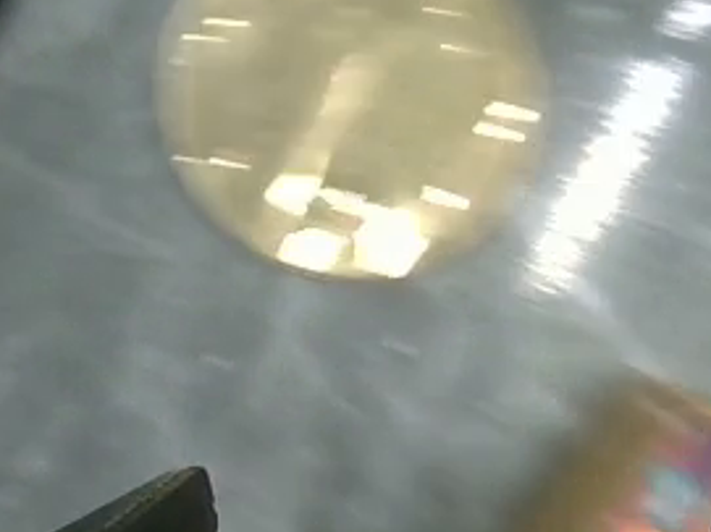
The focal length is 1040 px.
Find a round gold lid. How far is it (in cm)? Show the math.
Position in the image: (347, 69)
Endpoints: (157, 83), (542, 109)
Size in pixels = sqrt((542 - 157)**2 + (109 - 83)**2) = 386 px
True size ~ 9.1 cm
Distance from the camera = focal length * true size / size in pixels = 1040 * 9.1 / 386 = 24.5 cm
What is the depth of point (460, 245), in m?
0.255
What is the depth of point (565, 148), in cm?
25.4
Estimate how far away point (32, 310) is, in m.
0.247
